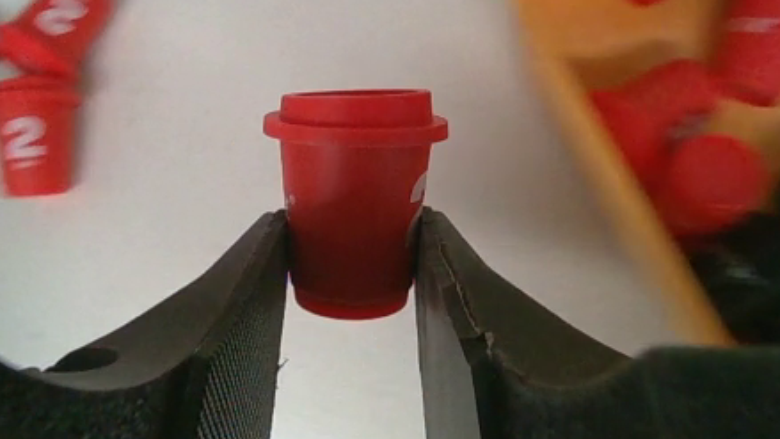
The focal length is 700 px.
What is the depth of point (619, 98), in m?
0.23
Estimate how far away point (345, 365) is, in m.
0.25
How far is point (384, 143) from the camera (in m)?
0.12
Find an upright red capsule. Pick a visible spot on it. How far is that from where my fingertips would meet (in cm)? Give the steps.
Where the fingertips would meet: pixel (326, 234), depth ≈ 14.9 cm
Upright red capsule: pixel (352, 185), depth ≈ 12.6 cm
Ahead = object depth − fingertip depth = 12.6 − 14.9 = -2.3 cm
Right of the fingertips ≈ 0.6 cm
Down from the fingertips ≈ -1.2 cm
Distance = √(ahead² + right² + down²) = √((-2.3)² + 0.6² + (-1.2)²) = 2.7 cm
